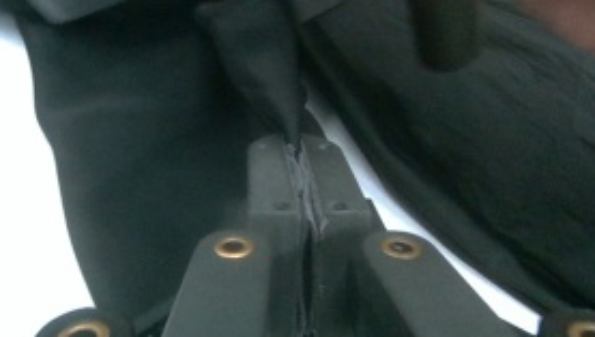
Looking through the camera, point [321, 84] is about 19.6 cm away.
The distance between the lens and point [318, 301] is 8.3 cm.
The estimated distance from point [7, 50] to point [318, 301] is 12.9 cm.
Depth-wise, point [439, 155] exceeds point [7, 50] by 5.9 cm.
